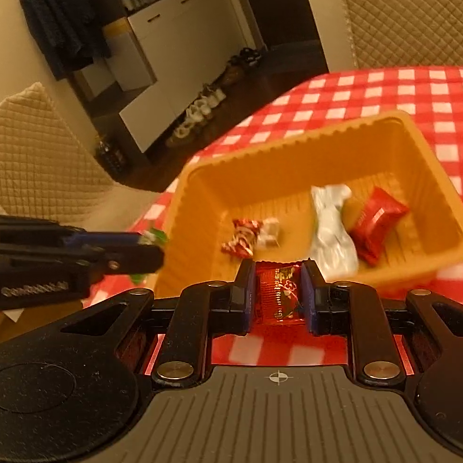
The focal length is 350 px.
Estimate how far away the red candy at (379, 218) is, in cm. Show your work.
Actual size ~ 6.3 cm
Edges: (358, 255), (392, 197)
Size in pixels = sqrt((392 - 358)**2 + (255 - 197)**2) = 67 px
Distance from the camera = focal length * actual size / size in pixels = 350 * 6.3 / 67 = 32.9 cm
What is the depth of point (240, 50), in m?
3.067
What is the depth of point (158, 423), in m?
0.043
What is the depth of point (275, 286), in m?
0.125
